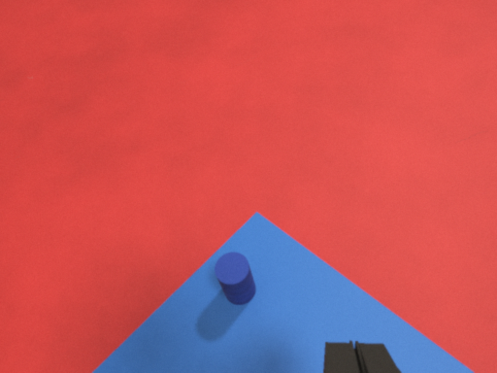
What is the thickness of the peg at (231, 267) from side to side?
Roughly 14 millimetres.
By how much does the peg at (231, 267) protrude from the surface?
Roughly 22 millimetres.
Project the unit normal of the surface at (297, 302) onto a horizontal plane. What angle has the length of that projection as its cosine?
Roughly 90 degrees.
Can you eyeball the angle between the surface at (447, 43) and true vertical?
Roughly 90 degrees.
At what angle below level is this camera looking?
Roughly 54 degrees.
